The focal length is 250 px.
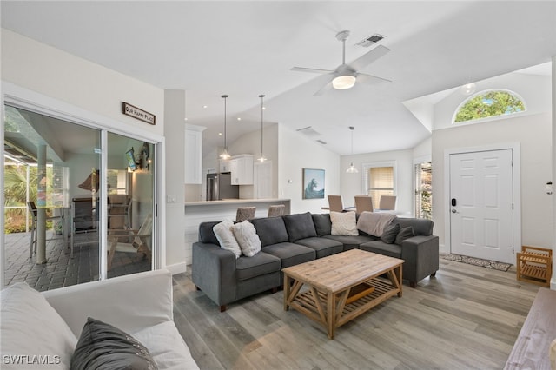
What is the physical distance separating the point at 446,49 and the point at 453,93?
209cm

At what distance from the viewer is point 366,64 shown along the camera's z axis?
257 cm

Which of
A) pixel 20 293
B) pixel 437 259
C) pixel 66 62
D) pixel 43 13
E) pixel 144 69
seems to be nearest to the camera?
pixel 20 293

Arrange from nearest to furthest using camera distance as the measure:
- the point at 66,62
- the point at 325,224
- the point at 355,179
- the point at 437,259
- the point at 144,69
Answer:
1. the point at 66,62
2. the point at 144,69
3. the point at 437,259
4. the point at 325,224
5. the point at 355,179

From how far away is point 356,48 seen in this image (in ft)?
10.1

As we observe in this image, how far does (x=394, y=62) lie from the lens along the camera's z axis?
11.8ft

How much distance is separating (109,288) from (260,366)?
1.19 meters

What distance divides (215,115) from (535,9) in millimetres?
5289

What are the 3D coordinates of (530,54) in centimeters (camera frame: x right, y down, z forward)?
(306, -158, 302)

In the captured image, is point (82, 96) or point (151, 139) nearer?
point (82, 96)

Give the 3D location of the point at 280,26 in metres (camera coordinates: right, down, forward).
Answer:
(0.02, -1.57, 2.47)

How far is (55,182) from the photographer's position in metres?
2.38

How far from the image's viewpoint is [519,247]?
404 centimetres

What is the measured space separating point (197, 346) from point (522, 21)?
436 centimetres

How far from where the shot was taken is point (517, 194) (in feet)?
13.3

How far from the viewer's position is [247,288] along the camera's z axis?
2797 millimetres

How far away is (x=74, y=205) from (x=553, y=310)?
4.28 meters

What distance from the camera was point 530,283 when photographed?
3.37 meters

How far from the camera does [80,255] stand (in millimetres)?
2693

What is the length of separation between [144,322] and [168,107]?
3.12 m

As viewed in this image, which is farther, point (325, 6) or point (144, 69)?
point (144, 69)

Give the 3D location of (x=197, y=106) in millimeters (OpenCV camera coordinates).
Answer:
(-1601, -1566, 4965)

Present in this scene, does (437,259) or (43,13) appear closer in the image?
(43,13)
